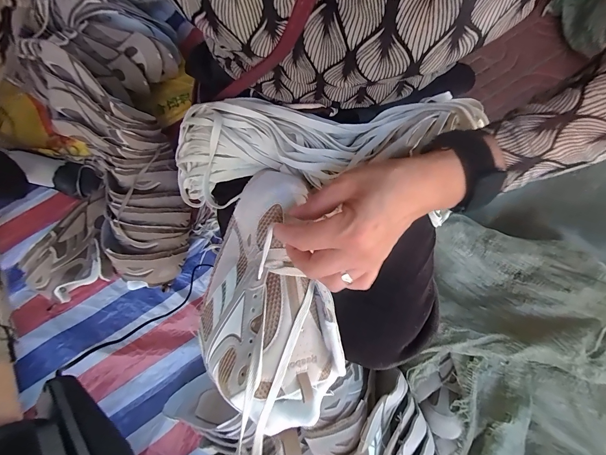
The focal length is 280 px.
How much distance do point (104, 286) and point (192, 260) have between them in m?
0.253

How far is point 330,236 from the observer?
0.681ft

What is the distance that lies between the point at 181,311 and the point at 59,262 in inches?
11.60

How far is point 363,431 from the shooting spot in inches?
18.71

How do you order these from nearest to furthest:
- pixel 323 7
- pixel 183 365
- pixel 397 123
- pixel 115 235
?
pixel 323 7, pixel 397 123, pixel 115 235, pixel 183 365

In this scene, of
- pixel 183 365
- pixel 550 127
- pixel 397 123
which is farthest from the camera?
pixel 183 365

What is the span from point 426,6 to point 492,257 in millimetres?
537

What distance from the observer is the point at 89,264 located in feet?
2.266

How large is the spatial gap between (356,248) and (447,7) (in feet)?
0.477

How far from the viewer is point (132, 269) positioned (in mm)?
621

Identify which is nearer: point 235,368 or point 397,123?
point 235,368

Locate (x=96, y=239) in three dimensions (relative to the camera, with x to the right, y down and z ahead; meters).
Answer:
(-0.537, 0.032, 0.722)

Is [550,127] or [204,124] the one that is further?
[204,124]

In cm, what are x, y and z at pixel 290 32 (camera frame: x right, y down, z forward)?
(-0.9, -12.7, 18.5)

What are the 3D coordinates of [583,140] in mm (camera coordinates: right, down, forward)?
(192, -60, 199)

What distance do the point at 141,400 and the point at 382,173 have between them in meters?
0.831

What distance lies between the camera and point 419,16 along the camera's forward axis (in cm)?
15.4

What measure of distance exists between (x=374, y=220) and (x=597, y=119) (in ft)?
0.525

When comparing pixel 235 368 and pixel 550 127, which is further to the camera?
pixel 235 368

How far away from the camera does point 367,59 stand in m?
0.184

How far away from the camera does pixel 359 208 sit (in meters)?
0.204

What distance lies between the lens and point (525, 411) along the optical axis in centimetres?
49.9

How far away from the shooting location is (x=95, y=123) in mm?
612
